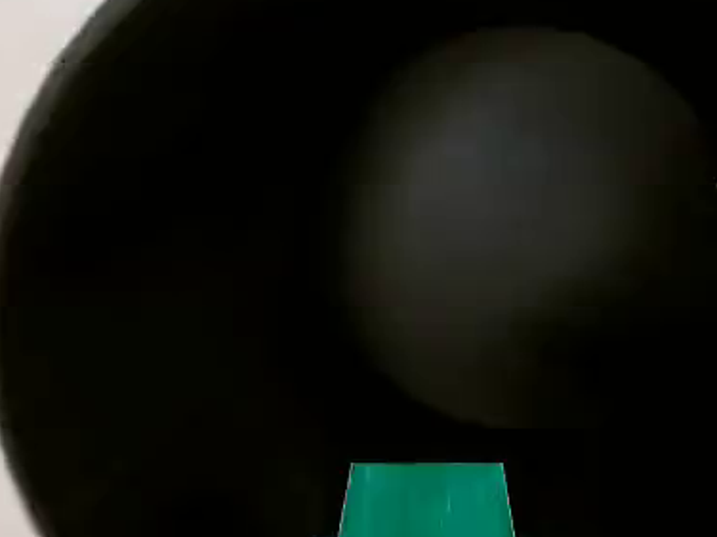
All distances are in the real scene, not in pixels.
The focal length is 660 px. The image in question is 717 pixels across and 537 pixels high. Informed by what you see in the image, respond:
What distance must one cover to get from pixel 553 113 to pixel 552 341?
0.06 m

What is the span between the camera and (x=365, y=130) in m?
0.16

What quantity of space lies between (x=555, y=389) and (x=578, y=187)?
0.06 metres

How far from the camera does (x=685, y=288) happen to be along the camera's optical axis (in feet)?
0.55

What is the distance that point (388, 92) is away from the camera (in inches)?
6.22

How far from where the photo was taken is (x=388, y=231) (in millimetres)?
174

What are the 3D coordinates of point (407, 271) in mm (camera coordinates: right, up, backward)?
(13, -1, -177)

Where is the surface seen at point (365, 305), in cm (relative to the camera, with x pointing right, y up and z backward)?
(0.2, -1.0, -18.2)

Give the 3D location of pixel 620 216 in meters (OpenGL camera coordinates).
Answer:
(0.064, 0.013, -0.164)

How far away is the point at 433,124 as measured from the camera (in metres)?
0.16

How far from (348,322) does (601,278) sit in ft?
0.22

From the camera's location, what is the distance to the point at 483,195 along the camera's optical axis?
6.60 inches

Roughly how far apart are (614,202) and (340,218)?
0.07m

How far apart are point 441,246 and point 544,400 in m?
0.05

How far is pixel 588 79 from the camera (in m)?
0.15

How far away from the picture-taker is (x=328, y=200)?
0.17m

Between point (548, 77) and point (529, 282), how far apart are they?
5.1cm

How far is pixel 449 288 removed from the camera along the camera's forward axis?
17.7 centimetres
